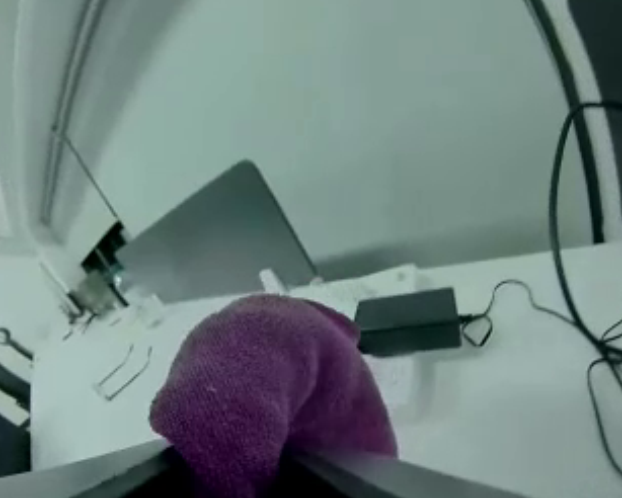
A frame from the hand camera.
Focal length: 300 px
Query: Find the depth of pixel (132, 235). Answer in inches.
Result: Approx. 55.8 inches
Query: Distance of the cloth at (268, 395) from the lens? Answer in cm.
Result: Approx. 8.3 centimetres
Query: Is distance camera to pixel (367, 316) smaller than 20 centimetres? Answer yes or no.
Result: No
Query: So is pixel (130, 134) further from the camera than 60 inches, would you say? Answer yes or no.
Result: No
